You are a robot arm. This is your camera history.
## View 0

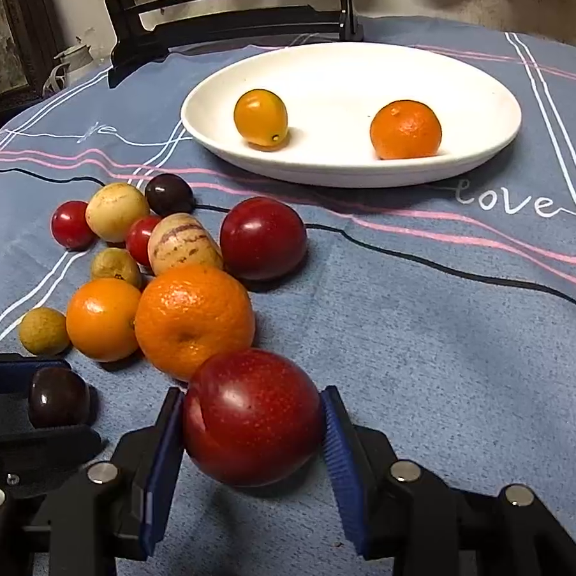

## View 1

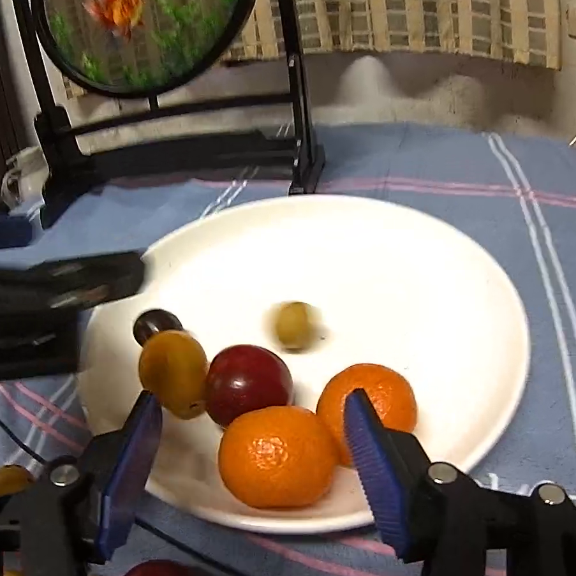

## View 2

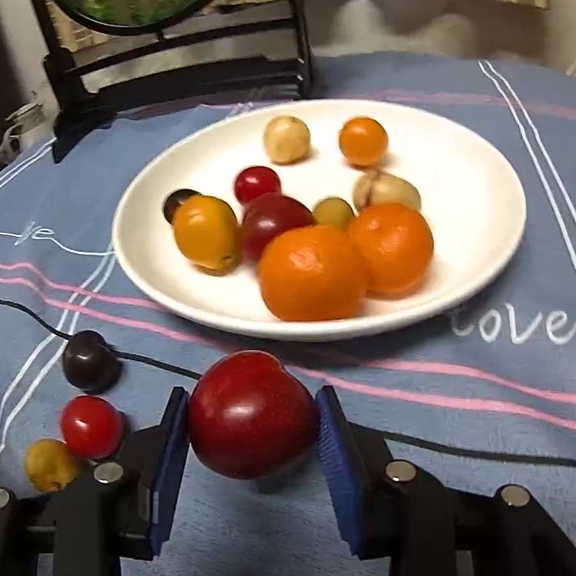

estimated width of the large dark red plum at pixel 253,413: 37 mm
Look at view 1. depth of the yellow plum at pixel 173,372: 185 mm
